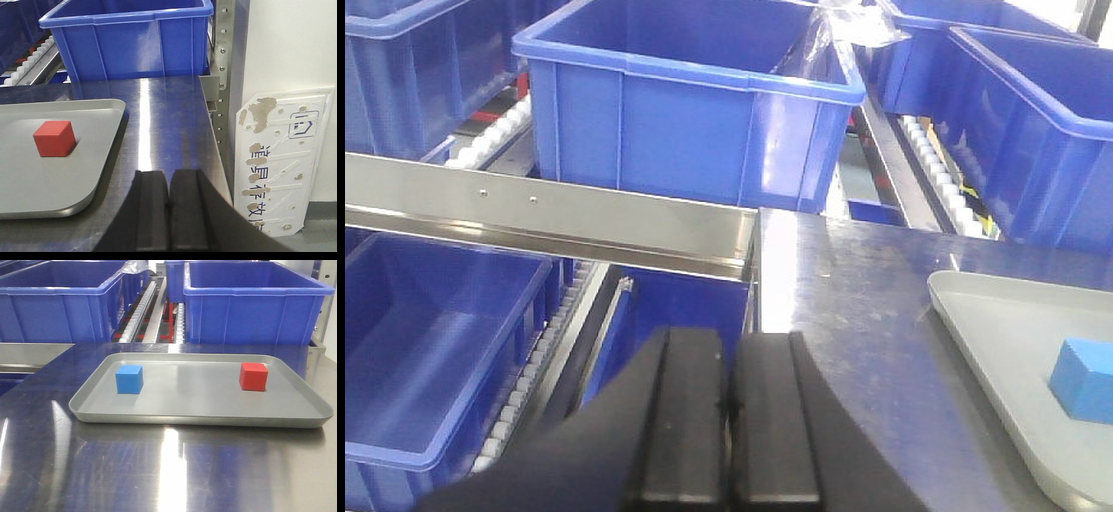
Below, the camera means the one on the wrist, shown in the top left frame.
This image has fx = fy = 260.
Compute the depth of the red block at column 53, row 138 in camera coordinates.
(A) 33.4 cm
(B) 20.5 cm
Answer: A
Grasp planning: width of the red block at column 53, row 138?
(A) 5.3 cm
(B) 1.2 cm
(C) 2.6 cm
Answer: A
